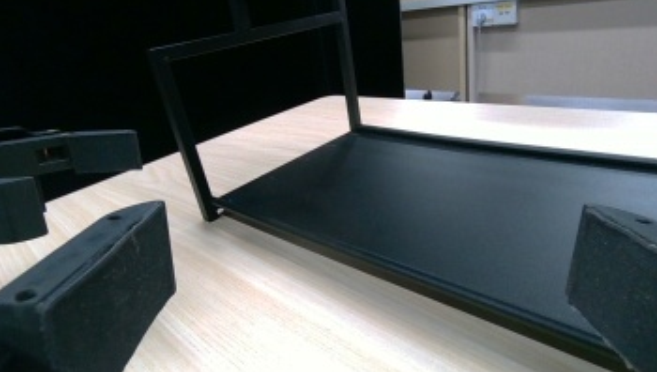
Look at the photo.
<question>Given pixel <70, 113> and pixel <423, 53>, return the one farther from the camera.</question>
<answer>pixel <423, 53></answer>
<question>Given pixel <505, 74> and pixel <314, 245>, return the one farther from the camera.</question>
<answer>pixel <505, 74></answer>
<question>Given pixel <21, 0> and pixel <211, 307>, return the one farther from the camera.</question>
<answer>pixel <21, 0></answer>
<question>i need the depth for pixel <336, 297>
Use meters.</question>
<answer>0.242</answer>
<question>I'd like to know the distance between pixel <505, 74> and pixel <314, 245>. Use meters.</question>
<answer>1.587</answer>
